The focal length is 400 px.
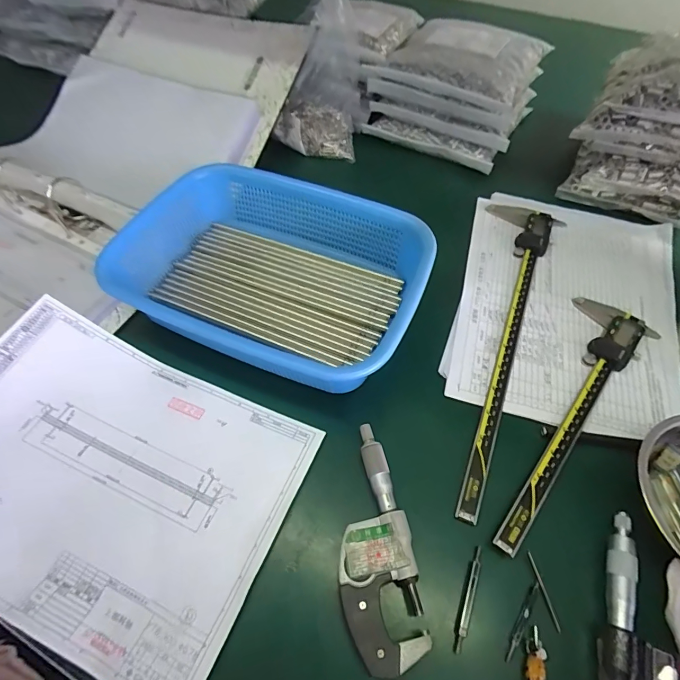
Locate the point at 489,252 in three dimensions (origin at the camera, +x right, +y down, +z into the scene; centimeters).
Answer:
(17.4, -10.2, 46.9)

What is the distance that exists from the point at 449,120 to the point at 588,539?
19.42 inches

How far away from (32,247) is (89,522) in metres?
0.31

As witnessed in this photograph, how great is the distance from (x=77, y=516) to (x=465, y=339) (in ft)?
1.21

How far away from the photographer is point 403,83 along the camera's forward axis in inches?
19.61

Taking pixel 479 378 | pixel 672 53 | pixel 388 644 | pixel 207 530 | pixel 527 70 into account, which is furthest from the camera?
pixel 527 70

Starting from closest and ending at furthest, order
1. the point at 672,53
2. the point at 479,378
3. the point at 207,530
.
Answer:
the point at 207,530
the point at 479,378
the point at 672,53

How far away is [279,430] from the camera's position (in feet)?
1.16

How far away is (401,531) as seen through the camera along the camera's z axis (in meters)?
0.29

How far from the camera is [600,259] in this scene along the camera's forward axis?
46.1cm

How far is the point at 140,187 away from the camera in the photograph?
23.10 inches

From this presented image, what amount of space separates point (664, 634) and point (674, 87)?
0.49 metres

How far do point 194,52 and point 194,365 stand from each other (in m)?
0.43

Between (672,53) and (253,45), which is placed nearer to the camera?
(672,53)

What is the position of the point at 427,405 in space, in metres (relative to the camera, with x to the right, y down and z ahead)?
(0.082, 0.061, 0.374)

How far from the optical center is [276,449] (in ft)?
1.12

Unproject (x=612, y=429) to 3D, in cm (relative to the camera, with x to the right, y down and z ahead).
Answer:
(24.0, 7.9, 35.5)

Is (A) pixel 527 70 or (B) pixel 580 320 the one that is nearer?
(B) pixel 580 320

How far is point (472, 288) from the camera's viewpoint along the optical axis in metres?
0.44

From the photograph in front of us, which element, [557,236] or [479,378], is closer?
[479,378]

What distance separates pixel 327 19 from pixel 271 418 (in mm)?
498

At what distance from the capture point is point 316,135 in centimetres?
54.3

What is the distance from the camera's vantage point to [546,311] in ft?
1.39
